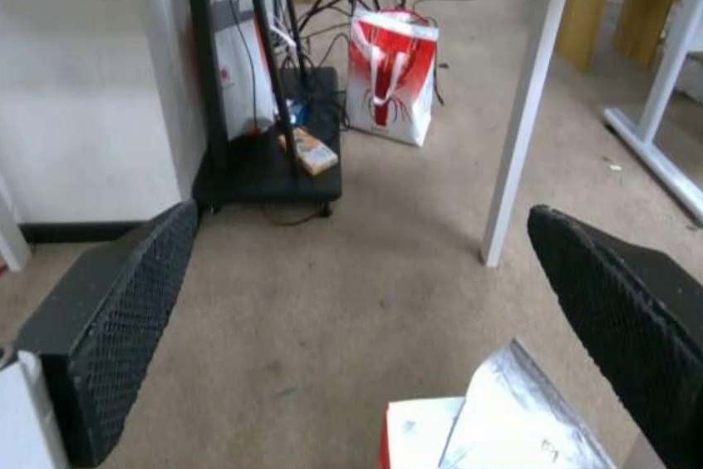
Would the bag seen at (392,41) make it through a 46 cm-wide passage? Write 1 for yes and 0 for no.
1
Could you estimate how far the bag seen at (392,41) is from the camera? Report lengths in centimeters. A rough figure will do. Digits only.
130
